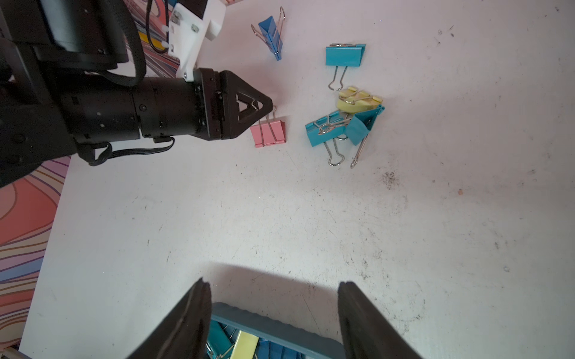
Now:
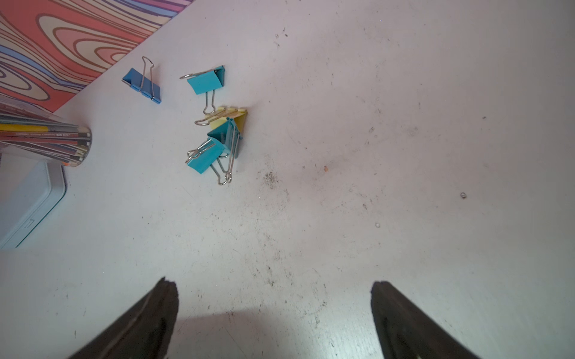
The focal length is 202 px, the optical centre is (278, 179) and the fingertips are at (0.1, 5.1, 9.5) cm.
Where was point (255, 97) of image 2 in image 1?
[394, 89]
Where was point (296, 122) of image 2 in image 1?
[437, 132]
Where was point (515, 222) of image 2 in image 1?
out of view
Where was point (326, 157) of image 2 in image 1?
[464, 180]
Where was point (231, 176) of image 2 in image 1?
[345, 161]
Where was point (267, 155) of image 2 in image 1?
[392, 154]
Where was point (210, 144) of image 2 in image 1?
[346, 123]
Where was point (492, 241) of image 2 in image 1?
out of view
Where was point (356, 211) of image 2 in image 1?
[485, 246]
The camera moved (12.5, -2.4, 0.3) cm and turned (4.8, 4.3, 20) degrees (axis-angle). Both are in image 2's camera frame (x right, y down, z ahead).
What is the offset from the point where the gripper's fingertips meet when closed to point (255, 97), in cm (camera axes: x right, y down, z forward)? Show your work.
Match in image 1: (394, 89)
Lens distortion: small
Without the rotation = (394, 89) rotated by (-4.8, -4.3, -20) degrees = (339, 82)
Disparity in x = 339 − 255 = 84 px
Pixels from centre = 339 − 278 = 61 px
Depth = (focal length × move right − pixels from centre × move ahead) ÷ disparity = (202 × 12.5 − 61 × 0.3) ÷ 84 = (2525 − 18.3) ÷ 84 = 2506.7 ÷ 84 = 29.8 cm
Right of the camera ≈ -3.5 cm
Down from the camera ≈ -11.4 cm
Offset = (right, down, depth) − fingertips = (-3.5, -11.4, 29.8) − (0.1, 5.1, 9.5) = (-3.6, -16.5, 20.3) cm
Would the fingertips close on that exact spot? no
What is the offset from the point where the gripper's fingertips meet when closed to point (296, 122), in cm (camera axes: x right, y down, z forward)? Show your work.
Match in image 1: (437, 132)
Lens distortion: small
Without the rotation = (437, 132) rotated by (-4.8, -4.3, -20) degrees = (390, 106)
Disparity in x = 390 − 296 = 94 px
Pixels from centre = 390 − 278 = 112 px
Depth = (focal length × move right − pixels from centre × move ahead) ÷ disparity = (202 × 12.5 − 112 × 0.3) ÷ 94 = (2525 − 33.6) ÷ 94 = 2491.4 ÷ 94 = 26.5 cm
Right of the camera ≈ 2.3 cm
Down from the camera ≈ -7.0 cm
Offset = (right, down, depth) − fingertips = (2.3, -7.0, 26.5) − (0.1, 5.1, 9.5) = (2.2, -12.1, 17.0) cm
Would the fingertips close on that exact spot? no
